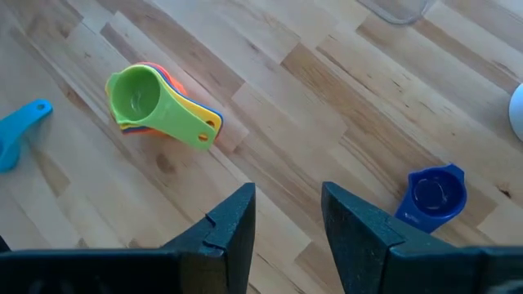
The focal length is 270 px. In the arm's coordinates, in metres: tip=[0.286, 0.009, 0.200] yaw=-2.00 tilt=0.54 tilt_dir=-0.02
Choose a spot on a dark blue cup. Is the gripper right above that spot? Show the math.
Dark blue cup: pixel (434, 194)
Going straight down, the gripper lands at: (316, 186)
Offset right in the picture ≈ 0.125 m
Offset up in the picture ≈ -0.009 m
Picture right, in the arm's axes = (cos(yaw), sin(yaw)) = (cos(-2.00), sin(-2.00)) = (-0.416, -0.909)
Picture up, in the arm's axes = (-sin(yaw), cos(yaw)) = (0.909, -0.416)
Move = offset right × picture right + offset up × picture up = 0.125 × (-0.416, -0.909) + (-0.009) × (0.909, -0.416) = (-0.060, -0.110) m
Target = tip + move = (0.286, 0.009) + (-0.060, -0.110) = (0.226, -0.101) m
Distance to move = √((-0.060)² + (-0.110)²) = 0.125 m
Lined up (within 0.02 m)? 0.125 ≥ 0.02, so no
